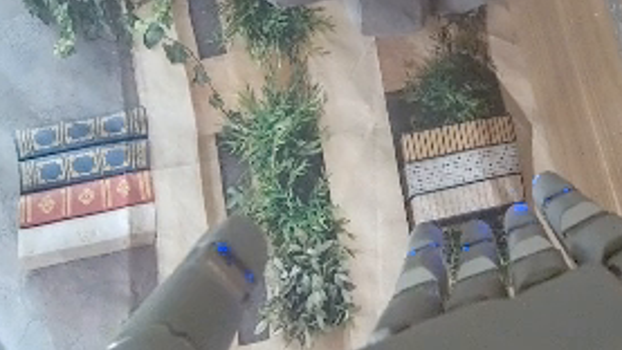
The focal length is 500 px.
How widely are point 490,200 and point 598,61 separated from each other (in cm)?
21.9

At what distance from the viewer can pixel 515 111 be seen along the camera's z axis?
488mm

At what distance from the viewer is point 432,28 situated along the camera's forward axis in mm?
514

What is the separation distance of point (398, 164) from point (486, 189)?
0.092 metres

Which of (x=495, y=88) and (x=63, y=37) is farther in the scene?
(x=63, y=37)

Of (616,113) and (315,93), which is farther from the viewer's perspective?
(315,93)

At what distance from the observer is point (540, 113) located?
472mm

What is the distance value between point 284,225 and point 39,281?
247 millimetres

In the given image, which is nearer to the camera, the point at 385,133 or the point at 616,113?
the point at 616,113

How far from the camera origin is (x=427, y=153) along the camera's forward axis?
0.500 m

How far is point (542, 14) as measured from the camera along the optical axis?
379 mm

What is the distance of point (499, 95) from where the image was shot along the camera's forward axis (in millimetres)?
493

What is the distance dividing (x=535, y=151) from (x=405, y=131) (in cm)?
13.6

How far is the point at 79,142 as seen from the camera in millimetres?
608

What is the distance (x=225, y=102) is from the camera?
568mm

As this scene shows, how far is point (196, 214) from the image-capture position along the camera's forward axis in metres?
0.565

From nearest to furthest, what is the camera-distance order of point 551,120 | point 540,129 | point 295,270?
point 551,120
point 540,129
point 295,270

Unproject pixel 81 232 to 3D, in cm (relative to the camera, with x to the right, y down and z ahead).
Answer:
(-21.8, 5.3, 59.4)

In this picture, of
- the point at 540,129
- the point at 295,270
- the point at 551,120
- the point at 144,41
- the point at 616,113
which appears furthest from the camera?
the point at 144,41

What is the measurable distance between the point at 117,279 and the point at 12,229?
0.125 metres

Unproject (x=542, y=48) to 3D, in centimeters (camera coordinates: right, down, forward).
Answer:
(20.2, -10.3, 40.5)

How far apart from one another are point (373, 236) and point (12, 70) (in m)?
0.424

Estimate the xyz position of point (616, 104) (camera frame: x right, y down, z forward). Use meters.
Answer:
(0.182, -0.040, 0.266)
